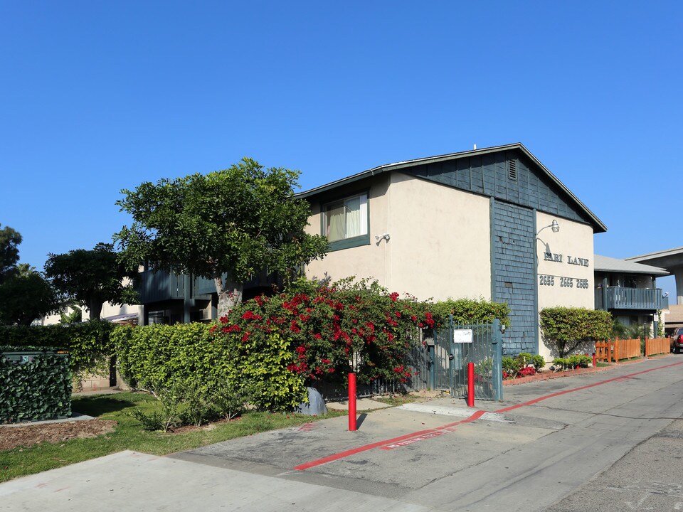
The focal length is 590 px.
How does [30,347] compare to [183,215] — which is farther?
[183,215]

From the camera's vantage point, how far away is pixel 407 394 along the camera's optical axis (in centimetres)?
1547

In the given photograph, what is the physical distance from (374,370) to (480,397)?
2.67m

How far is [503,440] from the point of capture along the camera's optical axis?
9719mm

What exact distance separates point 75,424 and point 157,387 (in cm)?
498

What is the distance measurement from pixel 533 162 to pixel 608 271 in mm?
14167

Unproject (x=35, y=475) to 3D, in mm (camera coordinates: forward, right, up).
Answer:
(7948, -4113, -2955)

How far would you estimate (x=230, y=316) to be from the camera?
12.6 m

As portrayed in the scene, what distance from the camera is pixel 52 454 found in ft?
29.9

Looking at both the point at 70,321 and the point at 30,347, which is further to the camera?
the point at 70,321

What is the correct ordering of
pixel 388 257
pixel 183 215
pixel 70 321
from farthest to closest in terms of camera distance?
pixel 70 321
pixel 388 257
pixel 183 215

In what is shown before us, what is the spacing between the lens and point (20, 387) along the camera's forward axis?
1123 centimetres

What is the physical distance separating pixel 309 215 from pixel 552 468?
12948 millimetres

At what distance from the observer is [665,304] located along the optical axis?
3726cm

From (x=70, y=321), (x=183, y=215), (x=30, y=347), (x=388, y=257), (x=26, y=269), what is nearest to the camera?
(x=30, y=347)

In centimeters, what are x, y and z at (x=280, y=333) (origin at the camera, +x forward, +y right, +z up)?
(1190, -123, -157)

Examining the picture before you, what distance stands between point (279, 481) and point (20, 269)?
52856 mm

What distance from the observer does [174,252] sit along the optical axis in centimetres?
1506

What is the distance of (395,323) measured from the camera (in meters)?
14.0

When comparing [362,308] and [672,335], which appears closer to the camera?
[362,308]

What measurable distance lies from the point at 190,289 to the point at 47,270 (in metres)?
6.02

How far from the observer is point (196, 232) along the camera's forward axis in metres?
14.6

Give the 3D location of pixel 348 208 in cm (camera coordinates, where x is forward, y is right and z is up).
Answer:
(1906, 25, 154)
